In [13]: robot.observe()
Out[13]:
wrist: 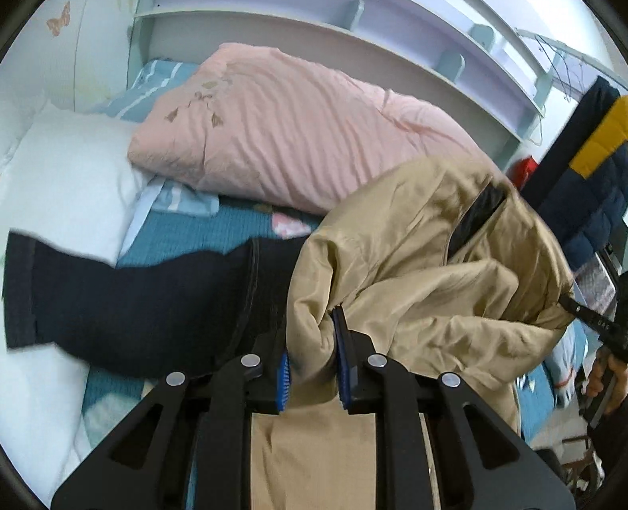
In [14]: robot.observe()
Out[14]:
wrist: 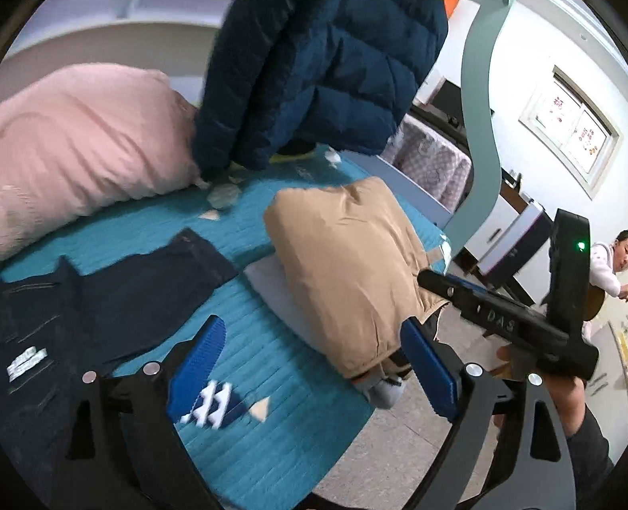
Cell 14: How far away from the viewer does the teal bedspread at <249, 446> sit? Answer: 215 millimetres
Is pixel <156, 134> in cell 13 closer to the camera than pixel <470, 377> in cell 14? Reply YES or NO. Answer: NO
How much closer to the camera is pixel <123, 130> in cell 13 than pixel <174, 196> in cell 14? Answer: 151 millimetres
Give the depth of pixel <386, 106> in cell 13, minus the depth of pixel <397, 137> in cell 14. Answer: -305 millimetres
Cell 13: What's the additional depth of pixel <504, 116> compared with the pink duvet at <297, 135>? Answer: 493 millimetres
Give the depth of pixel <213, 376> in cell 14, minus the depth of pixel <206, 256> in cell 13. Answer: -42 millimetres
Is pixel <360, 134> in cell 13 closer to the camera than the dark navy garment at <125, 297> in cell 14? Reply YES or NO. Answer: NO
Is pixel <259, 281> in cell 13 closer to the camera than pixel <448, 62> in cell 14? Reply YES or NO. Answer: YES
